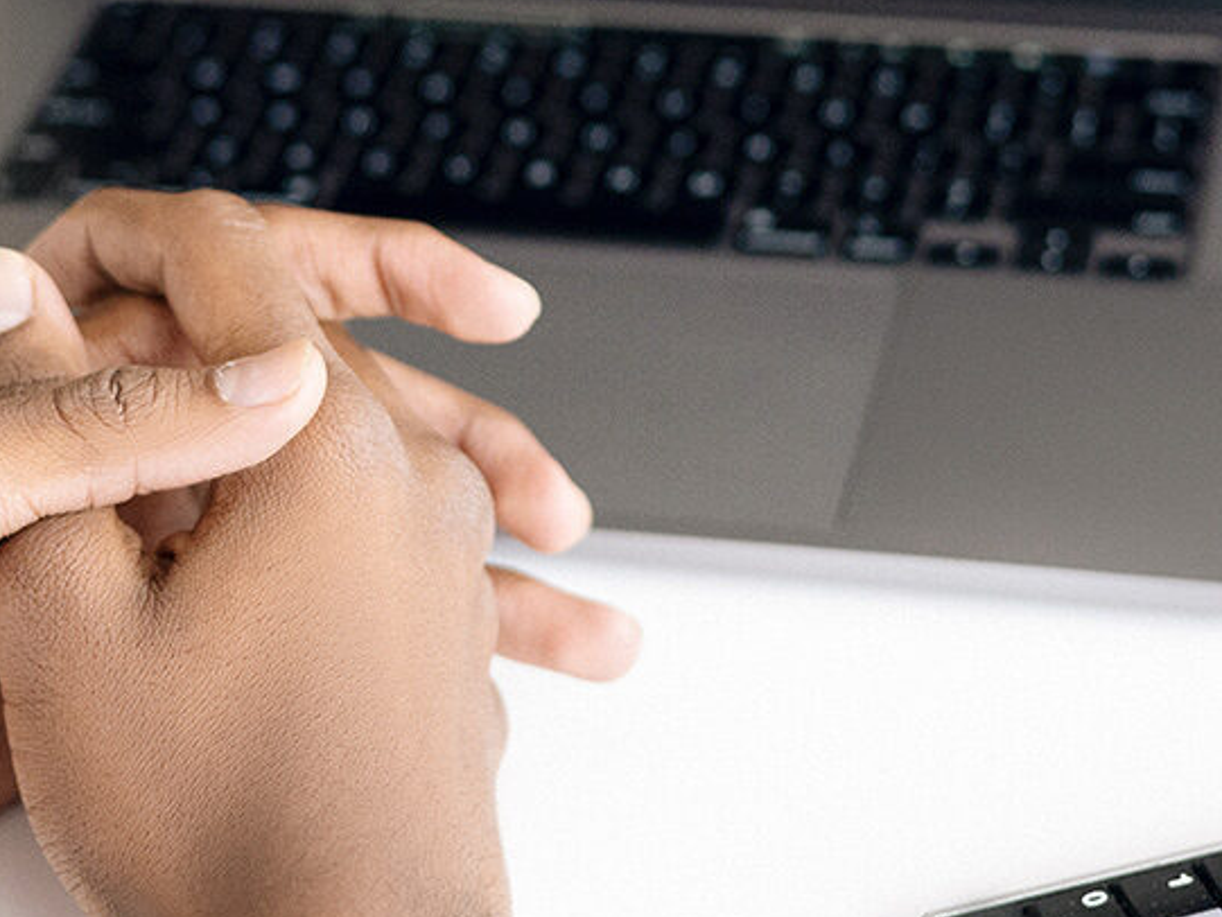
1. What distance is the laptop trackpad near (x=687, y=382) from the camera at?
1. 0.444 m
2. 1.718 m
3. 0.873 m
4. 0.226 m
3.
